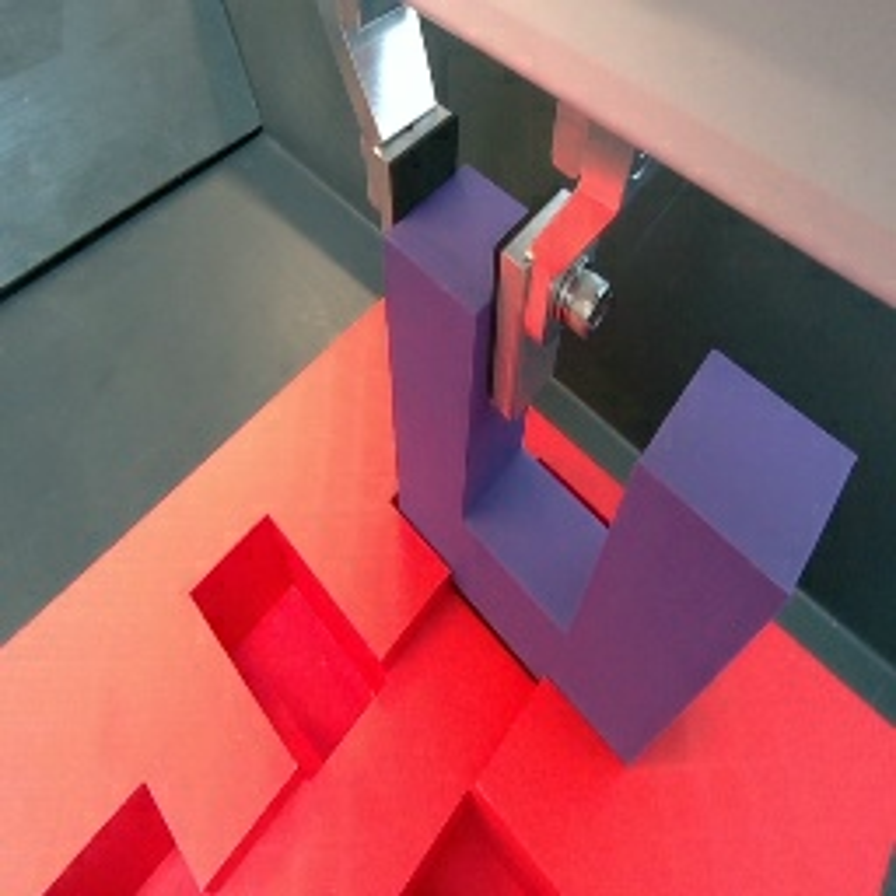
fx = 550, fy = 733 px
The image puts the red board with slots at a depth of 22.0cm.
